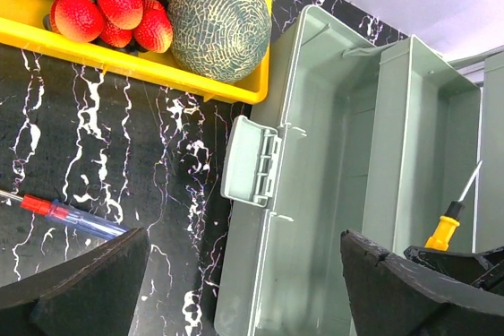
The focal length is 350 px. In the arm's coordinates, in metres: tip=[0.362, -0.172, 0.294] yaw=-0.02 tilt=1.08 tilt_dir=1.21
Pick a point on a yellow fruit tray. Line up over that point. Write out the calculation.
Yellow fruit tray: at (137, 62)
Going straight down, the gripper lands at: (108, 231)
Offset right in the picture ≈ 0.006 m
Offset up in the picture ≈ 0.170 m
Picture right, in the arm's axes = (cos(yaw), sin(yaw)) = (cos(-0.02), sin(-0.02)) = (1.000, -0.020)
Picture up, in the arm's axes = (-sin(yaw), cos(yaw)) = (0.020, 1.000)
Move = offset right × picture right + offset up × picture up = 0.006 × (1.000, -0.020) + 0.170 × (0.020, 1.000) = (0.009, 0.170) m
Goal = tip + move = (0.362, -0.172) + (0.009, 0.170) = (0.371, -0.002) m
Length of the move = √(0.009² + 0.170²) = 0.170 m
Lined up before the move (within 0.02 m)? 0.170 ≥ 0.02, so no
